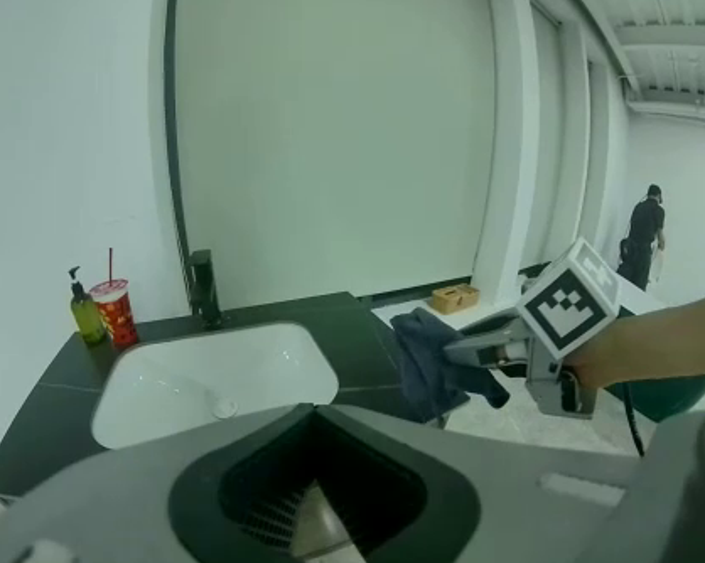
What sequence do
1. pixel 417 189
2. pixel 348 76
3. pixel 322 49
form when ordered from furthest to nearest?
pixel 417 189
pixel 348 76
pixel 322 49

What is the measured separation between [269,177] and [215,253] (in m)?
0.335

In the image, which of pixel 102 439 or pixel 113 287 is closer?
pixel 102 439

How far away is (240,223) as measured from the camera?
823 millimetres

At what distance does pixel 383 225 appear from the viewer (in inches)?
43.34

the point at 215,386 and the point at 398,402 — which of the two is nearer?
the point at 398,402

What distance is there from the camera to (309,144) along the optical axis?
2.726 ft

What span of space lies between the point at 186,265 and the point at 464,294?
132.0 centimetres

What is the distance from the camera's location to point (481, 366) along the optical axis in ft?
0.917

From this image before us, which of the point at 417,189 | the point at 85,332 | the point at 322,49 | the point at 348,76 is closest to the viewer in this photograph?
the point at 85,332

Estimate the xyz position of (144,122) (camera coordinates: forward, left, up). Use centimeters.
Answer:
(42.8, 49.0, 40.0)

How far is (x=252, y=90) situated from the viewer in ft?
2.205

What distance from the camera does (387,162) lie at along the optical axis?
99.5 centimetres

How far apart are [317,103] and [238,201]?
452 millimetres

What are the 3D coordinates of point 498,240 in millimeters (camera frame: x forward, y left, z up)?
(1341, -811, 225)

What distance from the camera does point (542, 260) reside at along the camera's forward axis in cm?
191.4

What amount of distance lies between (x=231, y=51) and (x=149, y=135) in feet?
1.410

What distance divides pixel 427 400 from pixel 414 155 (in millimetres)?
1023

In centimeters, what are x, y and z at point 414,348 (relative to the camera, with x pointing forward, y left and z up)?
(32.1, -8.0, -8.5)

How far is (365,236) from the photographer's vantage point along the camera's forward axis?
3.543 ft

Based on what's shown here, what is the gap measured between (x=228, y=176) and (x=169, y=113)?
0.930ft

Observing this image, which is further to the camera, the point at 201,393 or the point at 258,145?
the point at 258,145

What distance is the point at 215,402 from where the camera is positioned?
1.492 ft
